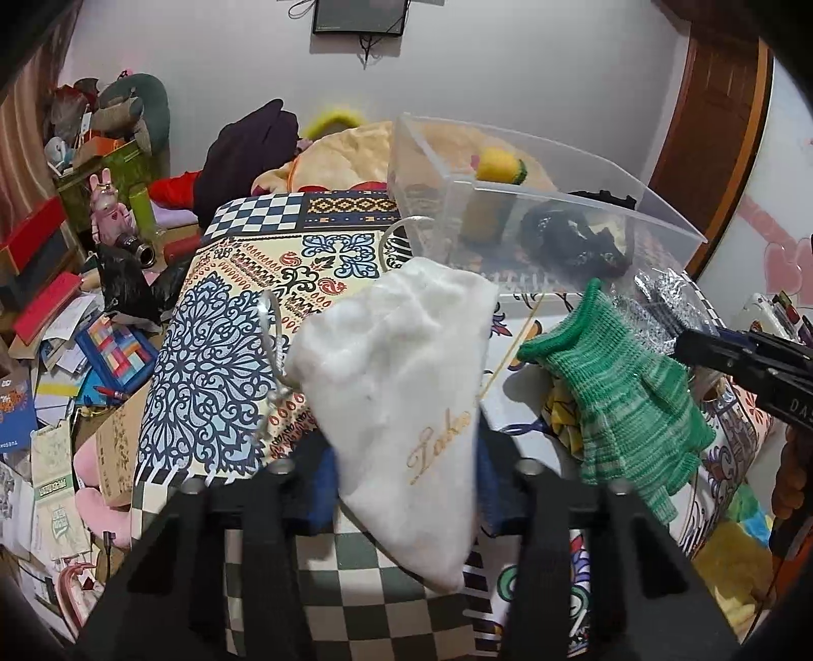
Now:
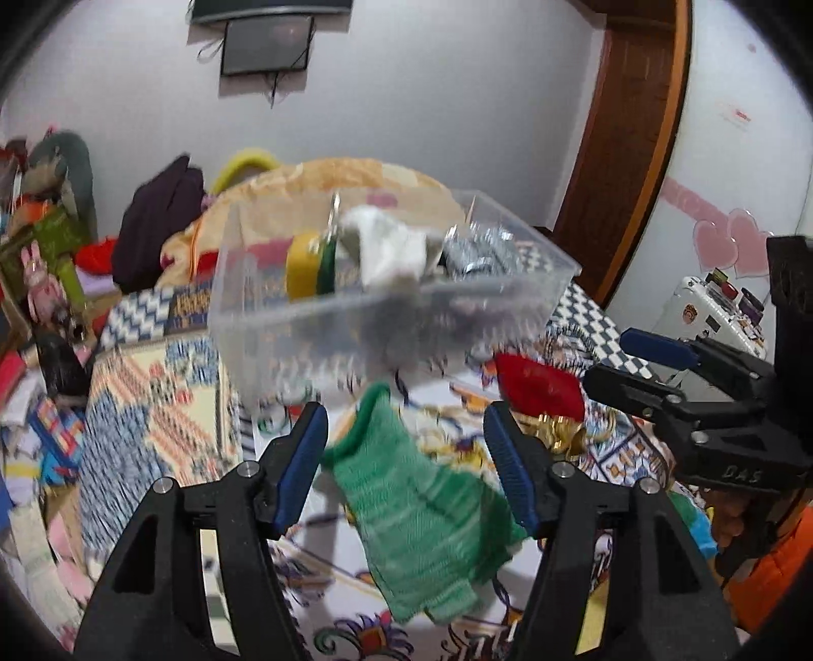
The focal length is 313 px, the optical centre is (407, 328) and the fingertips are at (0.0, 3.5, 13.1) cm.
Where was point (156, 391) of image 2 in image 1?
[289, 278]
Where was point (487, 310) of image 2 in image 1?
[641, 256]
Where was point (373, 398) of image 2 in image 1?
[594, 291]
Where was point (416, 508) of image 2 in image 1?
[644, 399]
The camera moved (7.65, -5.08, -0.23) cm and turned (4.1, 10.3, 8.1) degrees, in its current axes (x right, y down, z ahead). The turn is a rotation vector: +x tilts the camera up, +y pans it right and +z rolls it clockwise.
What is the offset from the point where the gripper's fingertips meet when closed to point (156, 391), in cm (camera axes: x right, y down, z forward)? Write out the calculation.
In image 1: (289, 278)
Lens distortion: too large to triangulate
Estimated depth ≈ 17.0 cm
Right of the camera ≈ -18.3 cm
Down from the camera ≈ 4.6 cm
Offset = (right, down, depth) − fingertips = (-18.3, 4.6, 17.0) − (0.0, 3.5, 13.1) = (-18.3, 1.1, 3.9) cm
Between the fingers? no
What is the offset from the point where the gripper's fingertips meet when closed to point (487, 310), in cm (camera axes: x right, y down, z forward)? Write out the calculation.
In image 1: (641, 256)
Lens distortion: too large to triangulate
Estimated depth ≈ 20.8 cm
Right of the camera = (x − centre x) × depth ÷ focal length = (487 − 407) × 20.8 ÷ 313 = 5.3 cm
Down from the camera = (y − centre y) × depth ÷ focal length = (310 − 328) × 20.8 ÷ 313 = -1.2 cm
Offset = (right, down, depth) − fingertips = (5.3, -1.2, 20.8) − (0.0, 3.5, 13.1) = (5.3, -4.7, 7.7) cm
Between the fingers? no
